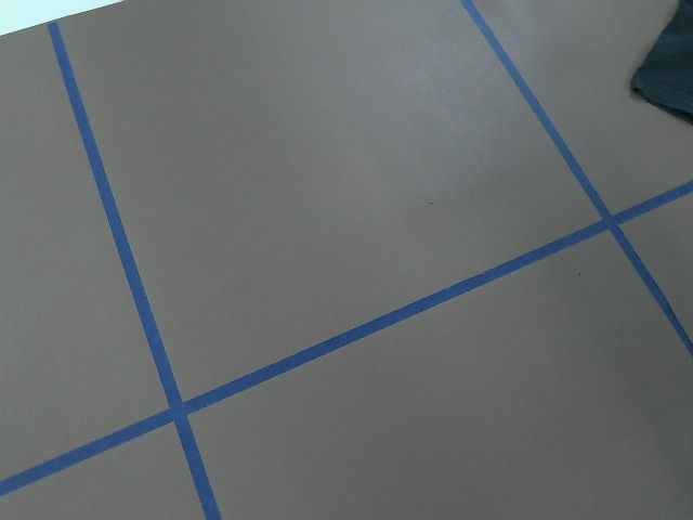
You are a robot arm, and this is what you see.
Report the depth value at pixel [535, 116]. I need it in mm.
489mm
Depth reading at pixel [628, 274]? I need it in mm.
441mm
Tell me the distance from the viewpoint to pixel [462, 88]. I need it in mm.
495mm
